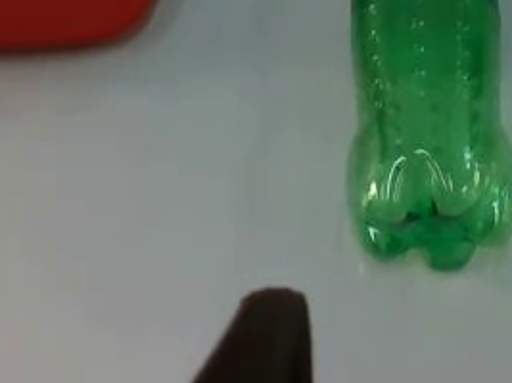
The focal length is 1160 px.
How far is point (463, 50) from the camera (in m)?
0.437
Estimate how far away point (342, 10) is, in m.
0.522
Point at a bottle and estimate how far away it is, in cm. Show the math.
Position in the image: (432, 167)
Opposite edges: (353, 32), (500, 22)
Span in the image = √((500 − 353)² + (32 − 22)²) = 147 px
True span ≈ 5.8 cm
Depth = focal length × true span / span in the image = 1160 × 5.8 / 147 = 45.8 cm
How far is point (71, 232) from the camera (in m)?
0.457
